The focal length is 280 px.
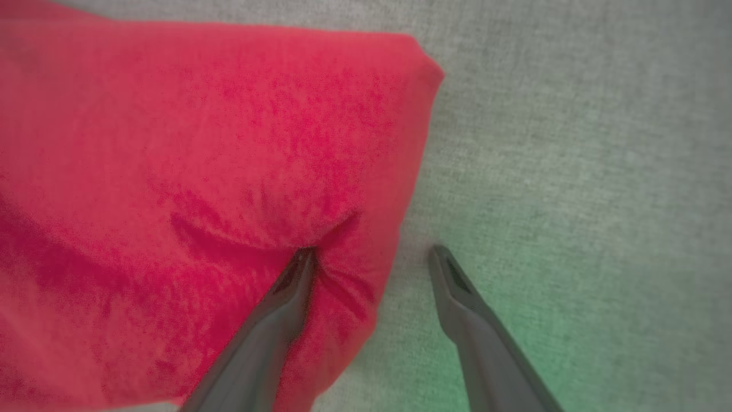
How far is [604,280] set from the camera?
0.088m

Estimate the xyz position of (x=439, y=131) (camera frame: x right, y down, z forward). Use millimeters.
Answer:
(25, -25, 97)

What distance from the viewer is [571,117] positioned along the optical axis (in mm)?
90

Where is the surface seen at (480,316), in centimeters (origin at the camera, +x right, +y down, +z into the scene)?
(3.0, 2.9, 7.3)

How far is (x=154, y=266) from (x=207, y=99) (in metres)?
0.069

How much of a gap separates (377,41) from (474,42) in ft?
0.109

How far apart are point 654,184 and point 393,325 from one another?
96 millimetres

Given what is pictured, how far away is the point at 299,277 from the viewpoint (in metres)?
0.087

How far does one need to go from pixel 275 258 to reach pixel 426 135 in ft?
0.226

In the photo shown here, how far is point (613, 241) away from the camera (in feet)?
0.286

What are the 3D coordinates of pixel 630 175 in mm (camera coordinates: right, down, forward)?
(84, -9, 86)

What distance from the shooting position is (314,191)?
9.5 cm

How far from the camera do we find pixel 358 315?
9.5 cm

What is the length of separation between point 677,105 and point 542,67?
4.3 cm

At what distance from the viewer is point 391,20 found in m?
0.098

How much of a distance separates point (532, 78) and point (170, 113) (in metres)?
0.127

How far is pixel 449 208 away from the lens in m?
0.097

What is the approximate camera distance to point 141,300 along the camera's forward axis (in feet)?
0.352
